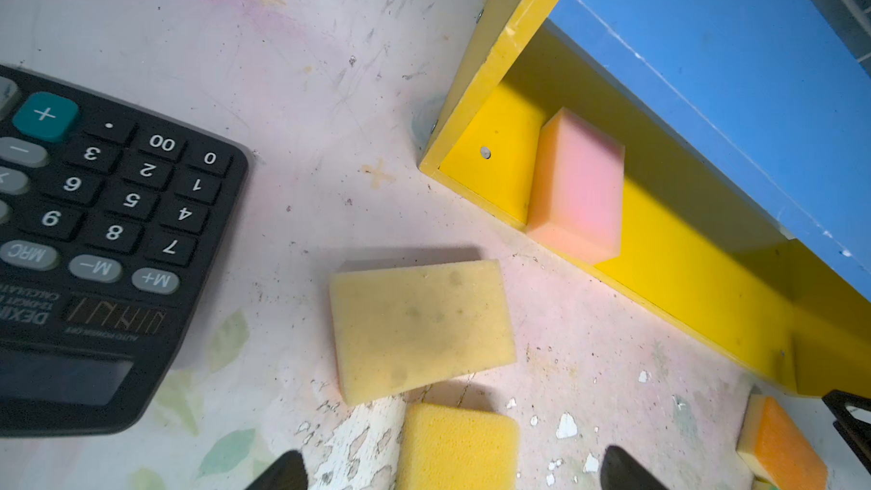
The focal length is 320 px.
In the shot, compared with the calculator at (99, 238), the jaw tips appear lower.
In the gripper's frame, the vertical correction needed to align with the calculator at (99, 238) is 1.4 inches up.
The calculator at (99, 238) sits 7.0 inches from the gripper's fingertips.
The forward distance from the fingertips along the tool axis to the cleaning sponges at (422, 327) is 4.1 inches.
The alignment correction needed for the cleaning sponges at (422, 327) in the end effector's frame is 0.6 inches left and 1.2 inches down.
